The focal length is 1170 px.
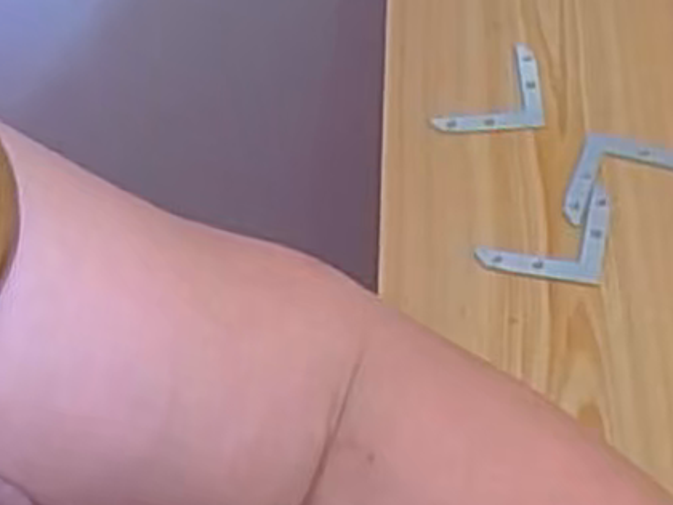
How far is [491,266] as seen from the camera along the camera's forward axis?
398mm

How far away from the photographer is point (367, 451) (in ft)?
0.93

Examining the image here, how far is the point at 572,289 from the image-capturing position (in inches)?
15.30

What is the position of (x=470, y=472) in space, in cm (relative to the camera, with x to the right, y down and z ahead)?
(3.2, 5.3, 27.7)

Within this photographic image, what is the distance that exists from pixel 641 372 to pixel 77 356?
0.20 m

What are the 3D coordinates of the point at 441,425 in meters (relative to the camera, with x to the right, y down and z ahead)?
(0.026, 0.042, 0.283)

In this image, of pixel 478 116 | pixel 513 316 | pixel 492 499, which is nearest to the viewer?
pixel 492 499

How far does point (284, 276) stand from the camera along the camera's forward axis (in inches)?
11.56

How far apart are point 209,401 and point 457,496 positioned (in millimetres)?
64

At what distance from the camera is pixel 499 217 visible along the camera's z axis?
412 millimetres

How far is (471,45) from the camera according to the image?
1.471 ft

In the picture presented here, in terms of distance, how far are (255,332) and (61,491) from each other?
2.22 inches

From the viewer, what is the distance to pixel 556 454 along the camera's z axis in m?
0.28

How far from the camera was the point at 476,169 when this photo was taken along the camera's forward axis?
0.42 meters

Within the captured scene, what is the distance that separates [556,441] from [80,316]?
0.381 feet

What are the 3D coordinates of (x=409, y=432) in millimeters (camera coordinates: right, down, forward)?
(18, 44, 283)

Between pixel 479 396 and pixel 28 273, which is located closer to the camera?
pixel 28 273

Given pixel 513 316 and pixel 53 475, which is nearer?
pixel 53 475

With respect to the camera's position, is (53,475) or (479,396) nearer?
(53,475)

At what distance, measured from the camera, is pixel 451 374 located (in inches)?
11.52

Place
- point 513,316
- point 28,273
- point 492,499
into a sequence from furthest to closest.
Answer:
point 513,316 > point 492,499 > point 28,273

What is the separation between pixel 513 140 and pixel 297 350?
18.4 cm

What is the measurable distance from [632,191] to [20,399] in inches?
9.69
